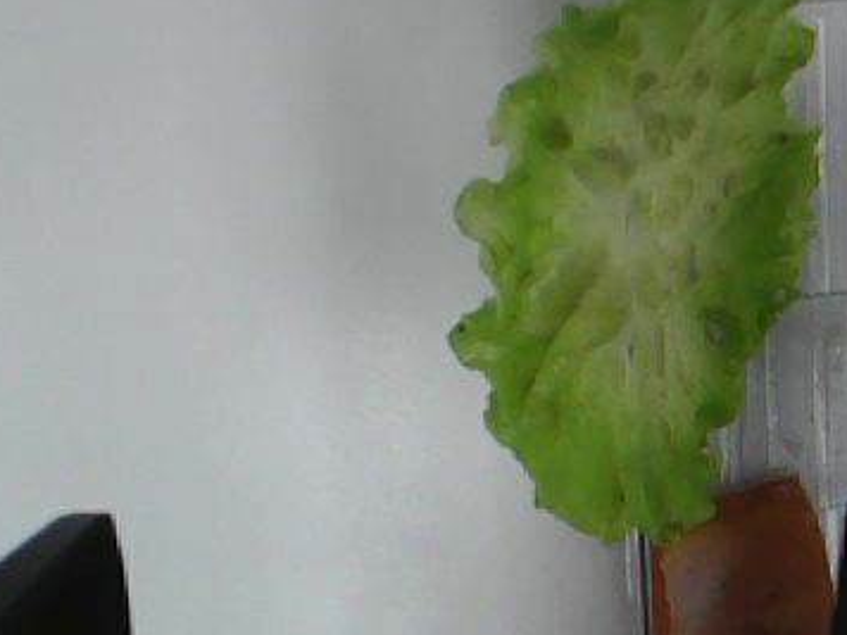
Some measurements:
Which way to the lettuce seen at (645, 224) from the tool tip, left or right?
right
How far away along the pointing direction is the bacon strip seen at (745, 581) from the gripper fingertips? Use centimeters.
12.8
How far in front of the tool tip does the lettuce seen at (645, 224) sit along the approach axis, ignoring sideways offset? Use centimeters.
10.6
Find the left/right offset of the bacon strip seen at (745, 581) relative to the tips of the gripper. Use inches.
2.6 right
